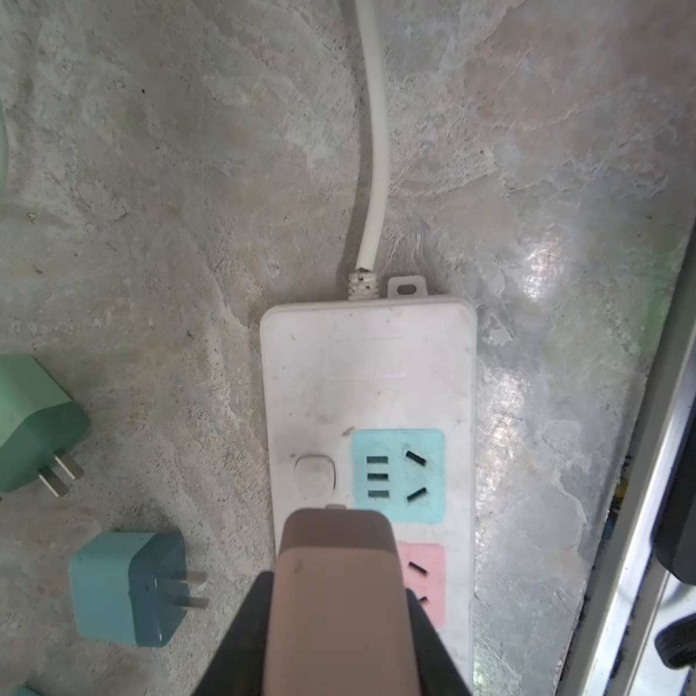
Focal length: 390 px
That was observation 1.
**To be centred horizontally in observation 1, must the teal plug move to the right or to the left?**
right

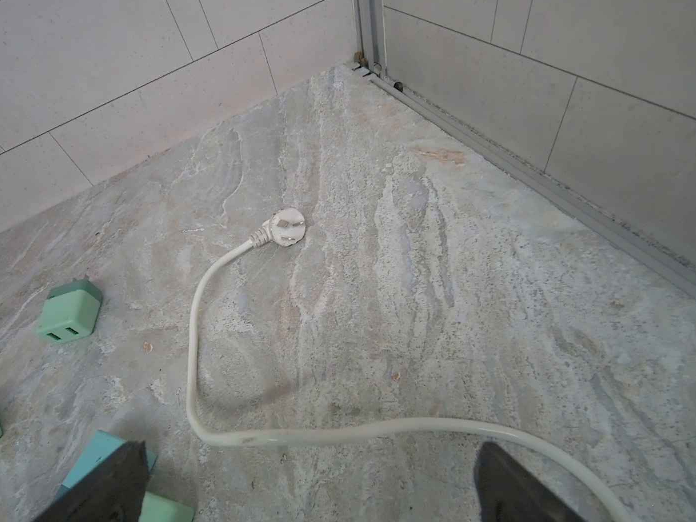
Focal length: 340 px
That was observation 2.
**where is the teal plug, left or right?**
left

